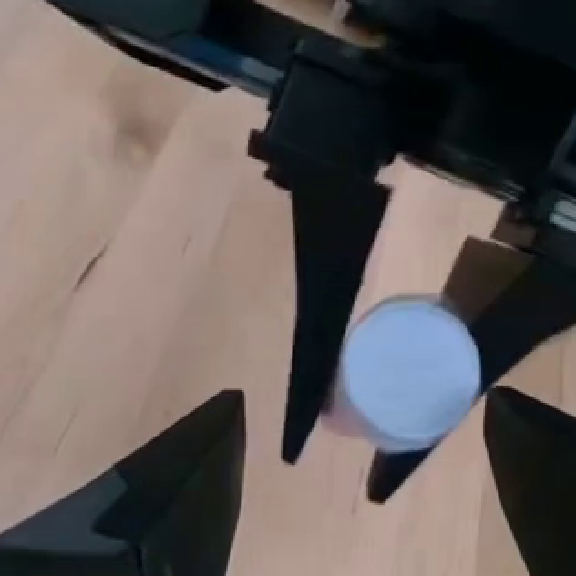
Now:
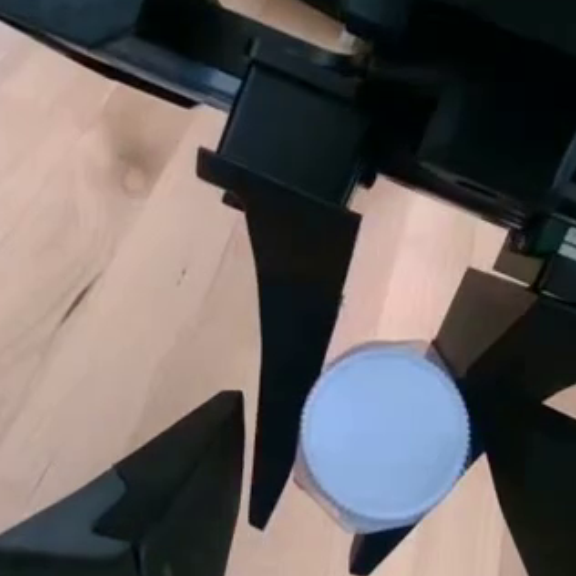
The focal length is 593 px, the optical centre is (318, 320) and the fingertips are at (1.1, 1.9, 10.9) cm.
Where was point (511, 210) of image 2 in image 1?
[512, 185]
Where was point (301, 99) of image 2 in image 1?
[337, 88]
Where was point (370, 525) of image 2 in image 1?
[395, 445]
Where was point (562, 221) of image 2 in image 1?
[554, 194]
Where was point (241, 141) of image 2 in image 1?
[286, 124]
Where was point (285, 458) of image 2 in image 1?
[317, 399]
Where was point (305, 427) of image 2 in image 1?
[342, 367]
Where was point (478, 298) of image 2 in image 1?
[479, 259]
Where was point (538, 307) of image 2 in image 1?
[534, 267]
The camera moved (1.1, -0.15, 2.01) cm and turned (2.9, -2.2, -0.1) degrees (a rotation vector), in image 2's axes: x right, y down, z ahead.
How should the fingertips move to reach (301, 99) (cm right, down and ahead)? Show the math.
Same point in image 1: (337, 88)
Lens distortion: small
Corrected for the turn = (337, 88) rotated by (-2.9, 2.2, 0.1) degrees = (360, 122)
Shift in x = 360 − 301 = 59 px
Pixels from centre = 360 − 318 = 42 px
Depth = (focal length × move right − pixels from centre × move ahead) ÷ shift = (593 × 1.1 − 42 × 2.01) ÷ 59 = (652.3 − 84.42) ÷ 59 = 567.88 ÷ 59 = 9.6 cm
Right of the camera = (x − centre x) × depth ÷ focal length = (301 − 318) × 9.6 ÷ 593 = -0.3 cm
Down from the camera = (y − centre y) × depth ÷ focal length = (99 − 320) × 9.6 ÷ 593 = -3.6 cm
From the fingertips = (right, down, depth) − fingertips = (-0.3, -3.6, 9.6) − (1.1, 1.9, 10.9) = (-1.4, -5.5, -1.3) cm
Between the fingers? no
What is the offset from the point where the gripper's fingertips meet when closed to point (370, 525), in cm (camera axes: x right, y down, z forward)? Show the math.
Same point in image 1: (395, 445)
Lens distortion: small
Corrected for the turn = (395, 445) rotated by (-2.9, 2.2, 0.1) degrees = (419, 478)
Shift in x = 419 − 370 = 49 px
Pixels from centre = 419 − 318 = 101 px
Depth = (focal length × move right − pixels from centre × move ahead) ÷ shift = (593 × 1.1 − 101 × 2.01) ÷ 49 = (652.3 − 203.01) ÷ 49 = 449.29 ÷ 49 = 9.2 cm
Right of the camera = (x − centre x) × depth ÷ focal length = (370 − 318) × 9.2 ÷ 593 = 0.8 cm
Down from the camera = (y − centre y) × depth ÷ focal length = (525 − 320) × 9.2 ÷ 593 = 3.2 cm
From the fingertips = (right, down, depth) − fingertips = (0.8, 3.2, 9.2) − (1.1, 1.9, 10.9) = (-0.3, 1.3, -1.7) cm
Between the fingers? yes
